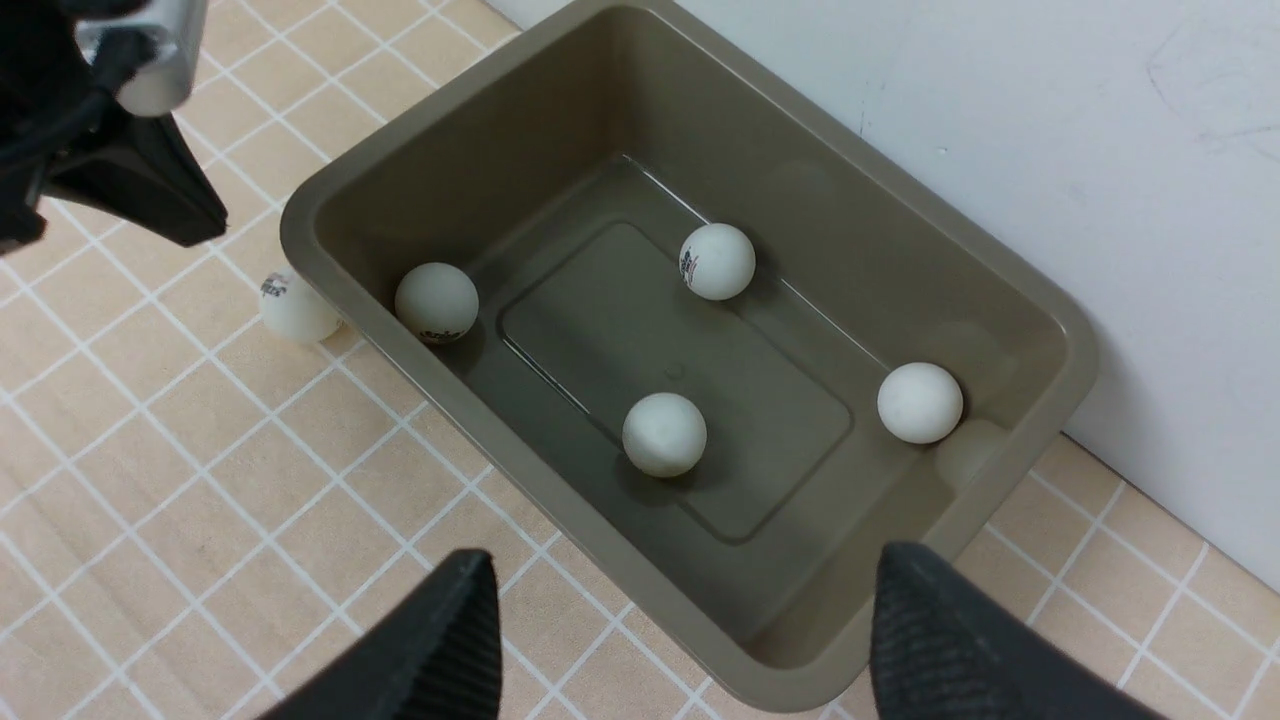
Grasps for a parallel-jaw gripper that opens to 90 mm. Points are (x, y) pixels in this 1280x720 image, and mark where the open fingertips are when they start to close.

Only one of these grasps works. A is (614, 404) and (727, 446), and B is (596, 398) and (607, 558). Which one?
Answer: A

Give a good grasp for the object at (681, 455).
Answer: [[601, 431], [723, 457]]

